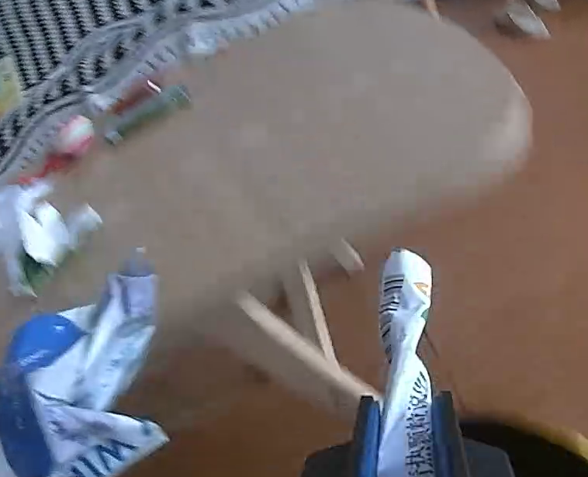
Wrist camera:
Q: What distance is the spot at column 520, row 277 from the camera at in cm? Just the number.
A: 69.1
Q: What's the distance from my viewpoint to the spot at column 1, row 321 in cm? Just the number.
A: 33.9
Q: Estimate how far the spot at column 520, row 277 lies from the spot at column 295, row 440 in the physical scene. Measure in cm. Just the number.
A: 43.3
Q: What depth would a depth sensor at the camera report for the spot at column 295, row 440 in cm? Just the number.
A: 64.6
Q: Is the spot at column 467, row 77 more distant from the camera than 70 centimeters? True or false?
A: False
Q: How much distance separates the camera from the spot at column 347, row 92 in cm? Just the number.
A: 34.3
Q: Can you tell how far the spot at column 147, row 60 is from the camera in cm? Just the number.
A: 110.6
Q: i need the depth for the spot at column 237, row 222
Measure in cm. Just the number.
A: 27.2
